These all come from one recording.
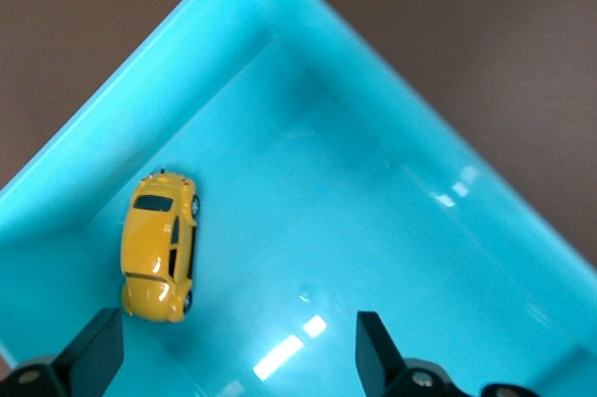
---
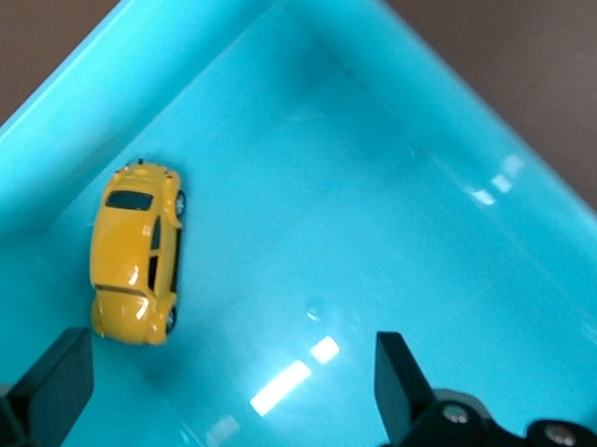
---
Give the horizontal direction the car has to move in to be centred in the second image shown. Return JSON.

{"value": "right"}

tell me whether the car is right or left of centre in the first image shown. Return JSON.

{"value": "left"}

